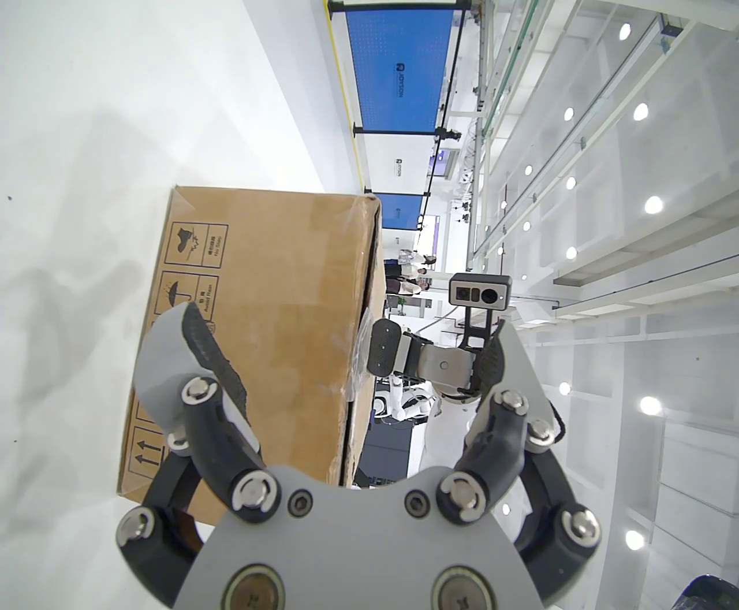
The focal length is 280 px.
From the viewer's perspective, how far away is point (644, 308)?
4090mm

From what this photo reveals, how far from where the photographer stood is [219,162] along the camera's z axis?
0.257 metres

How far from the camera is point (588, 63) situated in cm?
404.6

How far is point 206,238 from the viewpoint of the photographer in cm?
19.8

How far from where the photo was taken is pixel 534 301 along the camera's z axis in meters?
5.858

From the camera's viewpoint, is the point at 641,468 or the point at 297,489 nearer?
the point at 297,489

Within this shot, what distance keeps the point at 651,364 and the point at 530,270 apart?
2917 mm

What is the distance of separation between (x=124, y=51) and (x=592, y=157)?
6504 mm

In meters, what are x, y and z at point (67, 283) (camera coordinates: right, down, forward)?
(-0.162, -0.016, 0.143)

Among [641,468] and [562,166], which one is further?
[562,166]

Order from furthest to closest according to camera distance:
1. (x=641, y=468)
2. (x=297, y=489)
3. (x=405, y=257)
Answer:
(x=405, y=257) > (x=641, y=468) > (x=297, y=489)

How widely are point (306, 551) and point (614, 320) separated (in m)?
6.340

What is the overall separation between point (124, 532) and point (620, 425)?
6.030 m

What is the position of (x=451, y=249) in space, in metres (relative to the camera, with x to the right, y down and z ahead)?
(2.387, -1.635, 7.169)

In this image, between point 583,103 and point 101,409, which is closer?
point 101,409

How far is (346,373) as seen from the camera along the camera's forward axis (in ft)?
0.580

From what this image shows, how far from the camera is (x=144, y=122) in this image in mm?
175

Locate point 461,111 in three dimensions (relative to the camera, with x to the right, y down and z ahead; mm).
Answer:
(1991, -3945, 5251)

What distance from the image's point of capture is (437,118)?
3.406m

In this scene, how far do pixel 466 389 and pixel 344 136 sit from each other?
3520 mm

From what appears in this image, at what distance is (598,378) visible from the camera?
4.608 metres

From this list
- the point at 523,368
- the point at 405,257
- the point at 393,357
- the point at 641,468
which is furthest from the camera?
the point at 405,257

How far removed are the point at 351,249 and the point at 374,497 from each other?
14.9cm
